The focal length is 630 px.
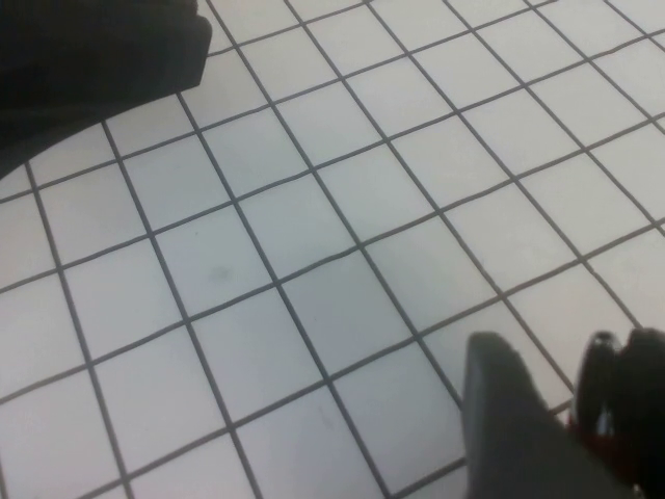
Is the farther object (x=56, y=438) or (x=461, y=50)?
(x=461, y=50)

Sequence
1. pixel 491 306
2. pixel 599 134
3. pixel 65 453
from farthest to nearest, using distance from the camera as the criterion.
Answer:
pixel 599 134 > pixel 491 306 > pixel 65 453

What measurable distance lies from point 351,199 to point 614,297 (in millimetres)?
118

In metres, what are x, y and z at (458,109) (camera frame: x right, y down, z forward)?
(0.068, -0.074, 0.316)

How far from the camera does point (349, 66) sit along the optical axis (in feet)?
1.10

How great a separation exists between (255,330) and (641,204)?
18.0 cm

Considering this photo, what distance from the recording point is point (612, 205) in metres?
0.28

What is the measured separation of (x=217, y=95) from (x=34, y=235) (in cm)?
11.3

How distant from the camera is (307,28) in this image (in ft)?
1.15

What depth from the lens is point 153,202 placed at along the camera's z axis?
28.9 cm

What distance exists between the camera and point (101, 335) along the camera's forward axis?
0.832ft

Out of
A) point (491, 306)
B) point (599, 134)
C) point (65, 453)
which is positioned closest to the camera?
point (65, 453)

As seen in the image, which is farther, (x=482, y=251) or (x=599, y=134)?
(x=599, y=134)

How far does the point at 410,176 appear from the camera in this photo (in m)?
0.29

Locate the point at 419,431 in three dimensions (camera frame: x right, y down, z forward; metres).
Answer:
(0.035, 0.064, 0.230)

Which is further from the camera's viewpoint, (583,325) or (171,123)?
(171,123)

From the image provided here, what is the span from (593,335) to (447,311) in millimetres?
55

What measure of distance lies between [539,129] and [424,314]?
119 millimetres

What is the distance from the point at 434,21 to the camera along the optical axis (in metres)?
0.35

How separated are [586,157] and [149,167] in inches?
8.14

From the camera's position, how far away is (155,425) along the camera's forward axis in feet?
0.77

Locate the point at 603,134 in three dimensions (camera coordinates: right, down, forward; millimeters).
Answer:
(134, -59, 305)

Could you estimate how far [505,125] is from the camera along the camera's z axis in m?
0.31
